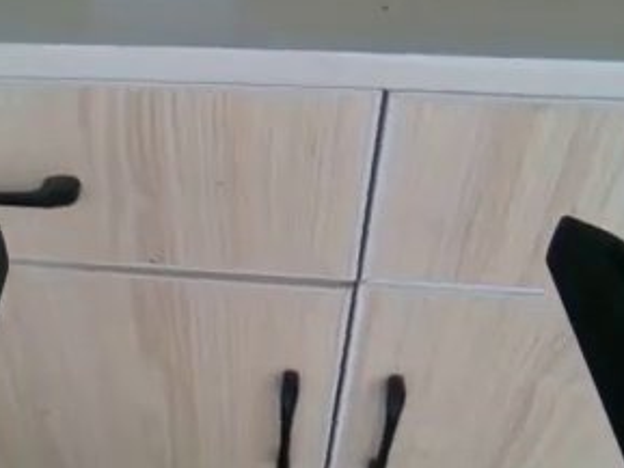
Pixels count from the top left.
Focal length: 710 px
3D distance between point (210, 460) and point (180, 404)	8.6 cm
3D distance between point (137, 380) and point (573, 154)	30.7 cm
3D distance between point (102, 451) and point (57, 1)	36.7 cm
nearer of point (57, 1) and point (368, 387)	point (57, 1)
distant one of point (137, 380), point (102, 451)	point (102, 451)
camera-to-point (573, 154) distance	34.7 cm
